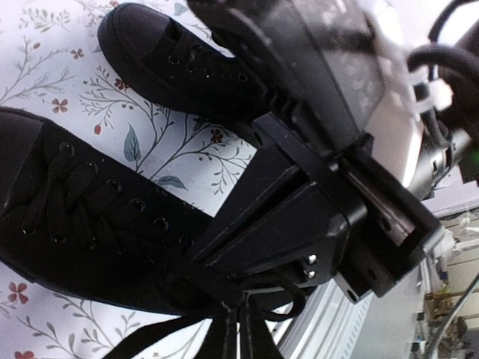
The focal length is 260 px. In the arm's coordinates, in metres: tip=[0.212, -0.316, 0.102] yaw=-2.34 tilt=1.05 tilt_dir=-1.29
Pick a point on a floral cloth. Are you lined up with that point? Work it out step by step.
Floral cloth: at (57, 76)
Spot straight below the gripper: (148, 290)
Error right in the image ≈ -0.104 m
Error up in the image ≈ 0.143 m
Image right, in the arm's axes = (cos(yaw), sin(yaw)) = (cos(-2.34), sin(-2.34)) = (-0.696, -0.718)
Image up, in the arm's axes = (-sin(yaw), cos(yaw)) = (0.718, -0.696)
Move = error right * image right + error up * image up = -0.104 * (-0.696, -0.718) + 0.143 * (0.718, -0.696) = (0.175, -0.025) m
New position = tip + move = (0.212, -0.316) + (0.175, -0.025) = (0.387, -0.341) m
Distance to move = sqrt(0.175^2 + (-0.025)^2) = 0.177 m
Lined up (within 0.02 m)? 0.177 >= 0.02, so no
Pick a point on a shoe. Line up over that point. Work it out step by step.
Shoe: at (172, 67)
Spot straight below the gripper: (148, 290)
Error right in the image ≈ -0.020 m, ignoring height (the point only appears right of the landing spot because of the viewpoint)
Error up in the image ≈ 0.162 m
Image right, in the arm's axes = (cos(yaw), sin(yaw)) = (cos(-2.34), sin(-2.34)) = (-0.696, -0.718)
Image up, in the arm's axes = (-sin(yaw), cos(yaw)) = (0.718, -0.696)
Move = error right * image right + error up * image up = -0.020 * (-0.696, -0.718) + 0.162 * (0.718, -0.696) = (0.130, -0.098) m
New position = tip + move = (0.212, -0.316) + (0.130, -0.098) = (0.342, -0.414) m
Distance to move = sqrt(0.130^2 + (-0.098)^2) = 0.163 m
Lined up to begin with (within 0.02 m)? 0.163 >= 0.02, so no
